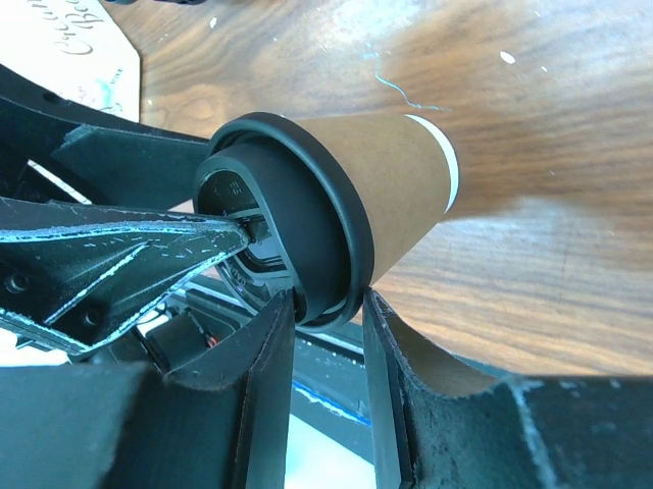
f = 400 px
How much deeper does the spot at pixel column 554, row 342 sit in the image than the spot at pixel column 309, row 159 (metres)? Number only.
0.074

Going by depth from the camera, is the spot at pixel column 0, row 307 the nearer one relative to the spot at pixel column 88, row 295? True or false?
true

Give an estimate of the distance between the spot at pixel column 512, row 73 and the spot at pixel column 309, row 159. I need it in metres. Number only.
0.101

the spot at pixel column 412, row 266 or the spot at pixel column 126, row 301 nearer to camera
spot at pixel column 126, row 301

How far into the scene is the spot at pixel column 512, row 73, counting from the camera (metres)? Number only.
0.165

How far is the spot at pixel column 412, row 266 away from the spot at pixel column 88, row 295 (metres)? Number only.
0.169

